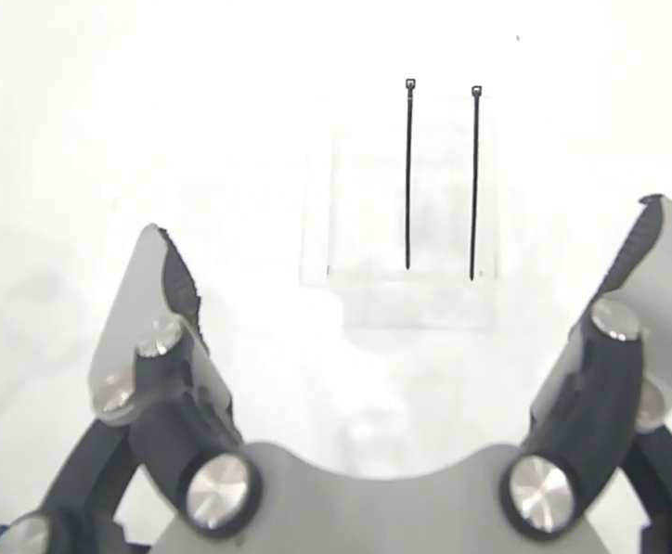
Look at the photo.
Camera distance of point (456, 415)?

22.1 cm.

From where this photo was taken, how far away is point (330, 334)?

23.8 cm.

Report the depth value at point (564, 287).

20.6 cm.

dist point (456, 415) to point (564, 287)?

8.6 cm.

Say the depth of point (187, 40).

26.4 cm.

